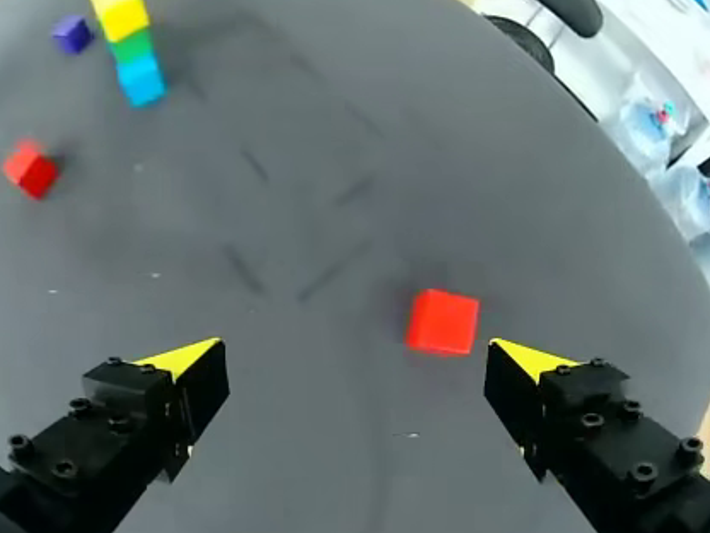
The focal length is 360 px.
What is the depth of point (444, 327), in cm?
18.0
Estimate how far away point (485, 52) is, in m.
0.317
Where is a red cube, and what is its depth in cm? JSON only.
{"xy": [442, 323], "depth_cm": 18.1}
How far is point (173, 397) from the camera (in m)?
0.067
